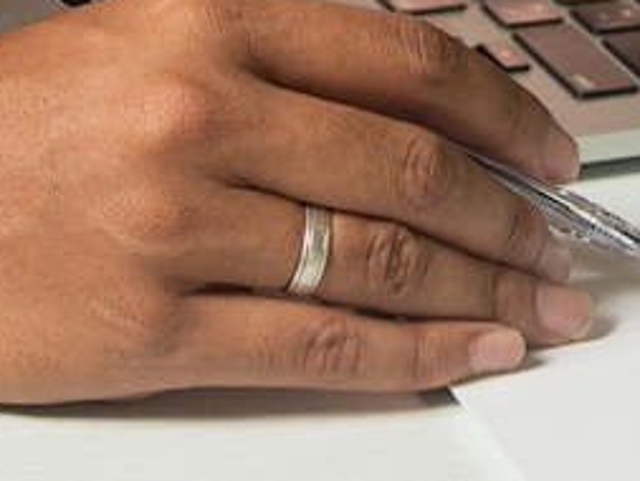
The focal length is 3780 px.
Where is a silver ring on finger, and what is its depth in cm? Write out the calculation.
Position in the image: (312, 251)
Edge pixels: (299, 297), (325, 206)
Apparent size = √((325 − 299)² + (297 − 206)²) = 95 px
True size ≈ 1.9 cm
Distance = focal length × true size / apparent size = 3780 × 1.9 / 95 = 75.6 cm
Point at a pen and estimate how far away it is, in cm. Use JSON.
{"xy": [529, 188], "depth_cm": 79.3}
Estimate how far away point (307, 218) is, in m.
0.763
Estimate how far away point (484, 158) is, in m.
0.795
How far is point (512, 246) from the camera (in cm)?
78.7
